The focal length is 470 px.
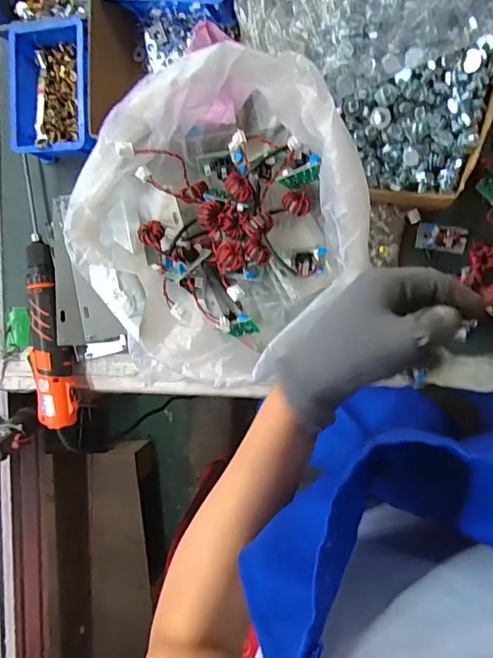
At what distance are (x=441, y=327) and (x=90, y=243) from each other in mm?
320

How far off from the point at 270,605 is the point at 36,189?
1.866 feet

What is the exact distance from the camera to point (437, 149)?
45.2cm

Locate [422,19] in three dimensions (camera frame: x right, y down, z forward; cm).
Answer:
(16.2, -28.4, 42.7)

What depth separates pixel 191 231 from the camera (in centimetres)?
51.6

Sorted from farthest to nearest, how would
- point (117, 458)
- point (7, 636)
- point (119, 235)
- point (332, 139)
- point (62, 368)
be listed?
1. point (117, 458)
2. point (7, 636)
3. point (62, 368)
4. point (119, 235)
5. point (332, 139)

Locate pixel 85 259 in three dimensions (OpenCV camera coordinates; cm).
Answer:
(-15.3, -6.6, 44.5)

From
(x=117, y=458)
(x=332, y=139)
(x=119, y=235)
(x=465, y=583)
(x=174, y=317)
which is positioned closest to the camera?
(x=465, y=583)

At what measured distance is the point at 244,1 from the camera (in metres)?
0.456

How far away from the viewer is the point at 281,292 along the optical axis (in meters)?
0.498

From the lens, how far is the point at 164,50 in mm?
561

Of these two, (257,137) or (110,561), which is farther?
(110,561)

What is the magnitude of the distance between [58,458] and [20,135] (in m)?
1.008

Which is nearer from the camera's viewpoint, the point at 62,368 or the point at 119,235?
the point at 119,235

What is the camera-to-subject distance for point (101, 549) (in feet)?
4.400

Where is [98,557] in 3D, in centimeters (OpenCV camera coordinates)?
(-41.8, 64.5, 133.7)

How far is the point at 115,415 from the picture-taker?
4.285 ft

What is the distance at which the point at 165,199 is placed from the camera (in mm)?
520

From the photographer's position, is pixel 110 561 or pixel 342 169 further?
pixel 110 561

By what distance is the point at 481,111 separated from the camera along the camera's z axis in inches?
17.40

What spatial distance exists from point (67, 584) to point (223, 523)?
128.4cm

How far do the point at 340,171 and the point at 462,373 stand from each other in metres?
0.268

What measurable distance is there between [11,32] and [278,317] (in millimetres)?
458
